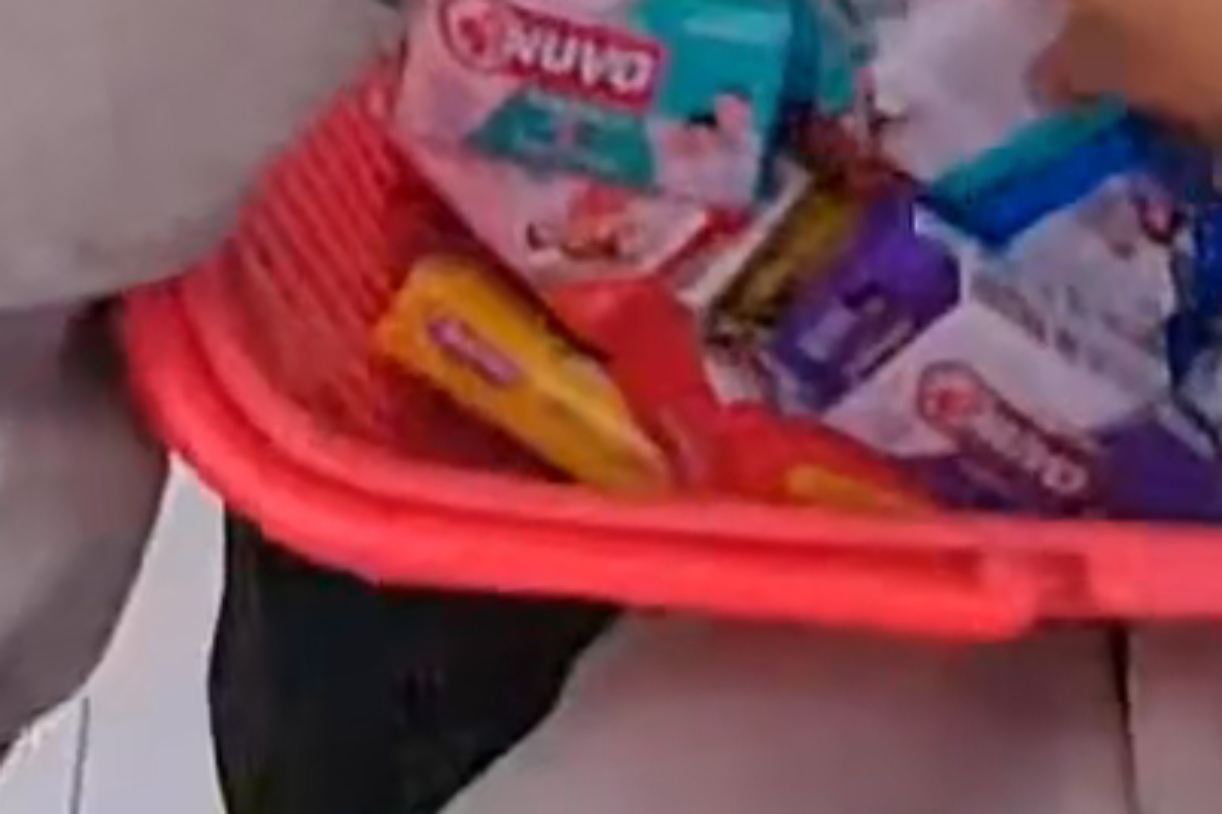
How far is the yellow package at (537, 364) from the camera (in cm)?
49.5
